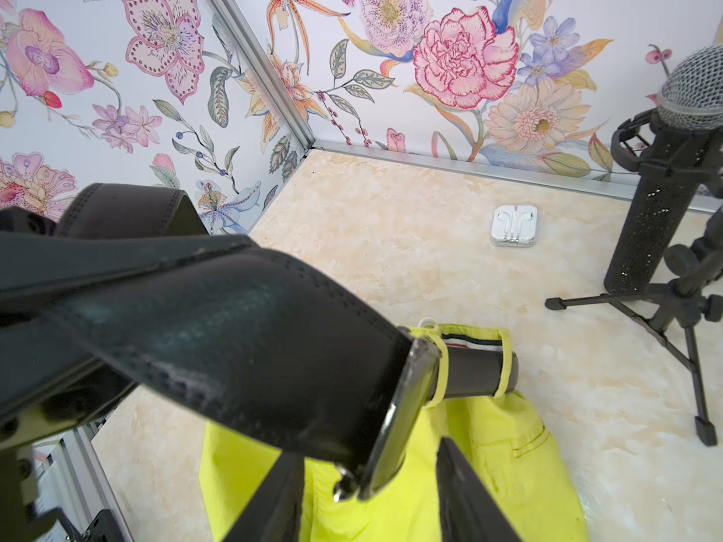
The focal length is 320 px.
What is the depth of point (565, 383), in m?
0.35
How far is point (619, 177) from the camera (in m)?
0.45
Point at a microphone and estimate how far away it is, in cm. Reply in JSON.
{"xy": [667, 200], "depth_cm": 26.8}
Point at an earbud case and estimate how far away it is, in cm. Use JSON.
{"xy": [514, 225], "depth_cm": 45.0}
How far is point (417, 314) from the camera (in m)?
0.46
